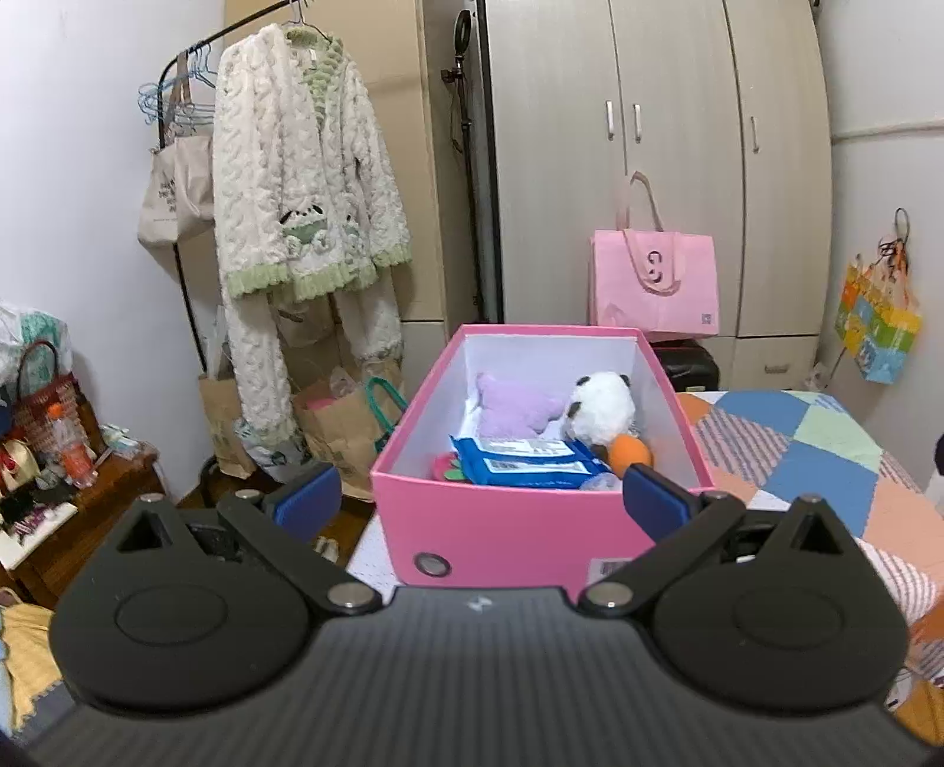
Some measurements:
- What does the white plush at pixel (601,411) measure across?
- approximately 7.1 cm
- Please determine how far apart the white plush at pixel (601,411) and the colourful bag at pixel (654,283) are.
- approximately 71.0 cm
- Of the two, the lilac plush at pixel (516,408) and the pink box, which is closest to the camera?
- the pink box
